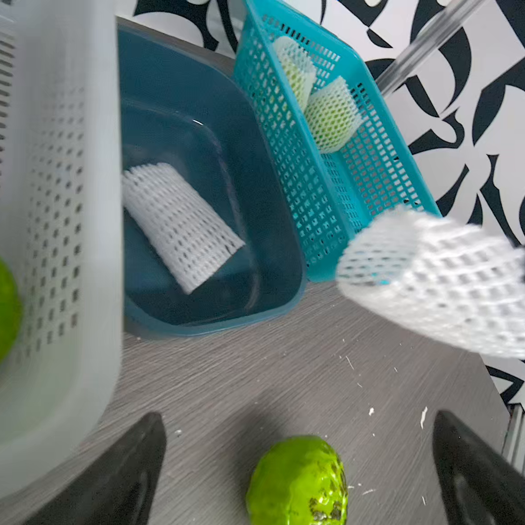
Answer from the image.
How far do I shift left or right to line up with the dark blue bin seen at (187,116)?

4.5 inches left

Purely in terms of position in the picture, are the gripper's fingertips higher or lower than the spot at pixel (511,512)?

higher

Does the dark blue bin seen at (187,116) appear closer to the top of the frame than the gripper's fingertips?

yes

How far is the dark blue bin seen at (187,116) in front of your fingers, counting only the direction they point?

11.7 inches

